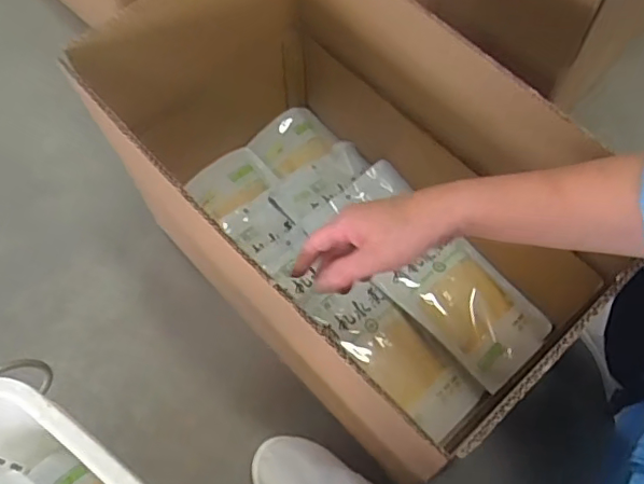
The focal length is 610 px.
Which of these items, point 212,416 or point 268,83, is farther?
point 268,83

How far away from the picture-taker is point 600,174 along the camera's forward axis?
442 mm

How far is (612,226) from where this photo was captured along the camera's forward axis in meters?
0.450

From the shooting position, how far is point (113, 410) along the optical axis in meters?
0.799

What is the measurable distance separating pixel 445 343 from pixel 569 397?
0.629 feet

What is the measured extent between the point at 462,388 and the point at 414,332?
0.302 ft

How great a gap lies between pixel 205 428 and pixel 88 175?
1.495 ft

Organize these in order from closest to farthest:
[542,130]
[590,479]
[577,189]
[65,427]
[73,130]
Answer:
[577,189]
[65,427]
[542,130]
[590,479]
[73,130]

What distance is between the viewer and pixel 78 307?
2.879ft

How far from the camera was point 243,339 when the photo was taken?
2.793 feet

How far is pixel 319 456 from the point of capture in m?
0.695

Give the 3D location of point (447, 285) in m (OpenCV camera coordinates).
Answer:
(0.164, 0.057, 0.781)

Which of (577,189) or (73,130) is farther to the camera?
(73,130)

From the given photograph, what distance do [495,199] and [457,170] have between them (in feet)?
1.021

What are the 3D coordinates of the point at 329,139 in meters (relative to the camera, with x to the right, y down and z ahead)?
(0.013, -0.163, 0.979)

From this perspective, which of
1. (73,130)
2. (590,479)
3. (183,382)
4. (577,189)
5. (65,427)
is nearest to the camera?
(577,189)

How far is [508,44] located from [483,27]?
5.0 centimetres

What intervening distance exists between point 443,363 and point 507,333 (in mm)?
90

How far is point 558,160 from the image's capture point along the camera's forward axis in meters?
0.639

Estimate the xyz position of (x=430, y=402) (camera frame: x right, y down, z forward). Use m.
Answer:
(0.133, 0.197, 0.730)

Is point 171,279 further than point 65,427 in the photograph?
Yes

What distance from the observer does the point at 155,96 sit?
80.6cm

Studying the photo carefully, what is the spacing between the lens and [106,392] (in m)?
0.813
